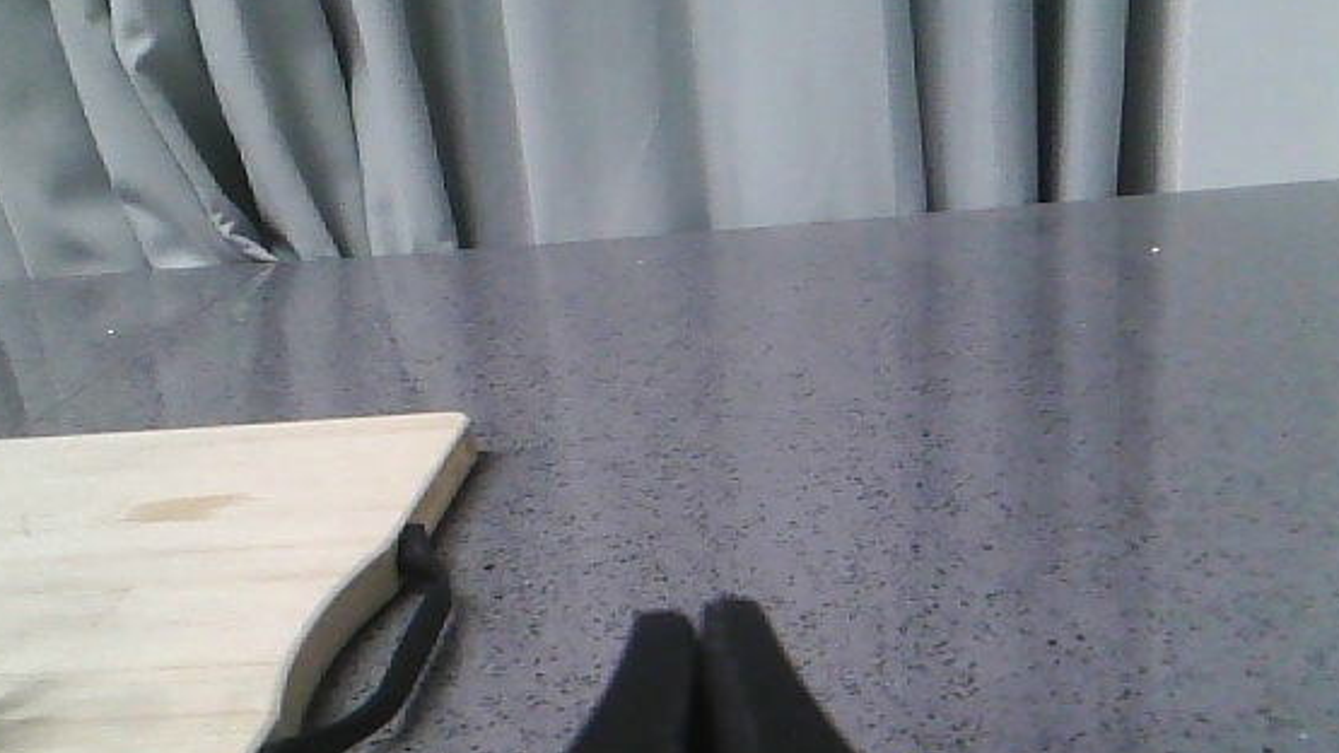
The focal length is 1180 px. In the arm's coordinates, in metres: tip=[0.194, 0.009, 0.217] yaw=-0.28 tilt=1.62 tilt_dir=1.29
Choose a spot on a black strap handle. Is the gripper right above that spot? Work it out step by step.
Black strap handle: pixel (358, 698)
Spot straight below the gripper: below the image
Offset right in the image: about -0.100 m
Offset up in the image: about 0.157 m
Image right, in the arm's axes = (cos(yaw), sin(yaw)) = (cos(-0.28), sin(-0.28)) = (0.961, -0.276)
Image up, in the arm's axes = (-sin(yaw), cos(yaw)) = (0.276, 0.961)
Move = offset right * image right + offset up * image up = -0.100 * (0.961, -0.276) + 0.157 * (0.276, 0.961) = (-0.053, 0.178) m
Target = tip + move = (0.194, 0.009) + (-0.053, 0.178) = (0.141, 0.187) m
Distance to move = sqrt((-0.053)^2 + 0.178^2) = 0.186 m
Lined up (within 0.02 m)? 0.186 >= 0.02, so no
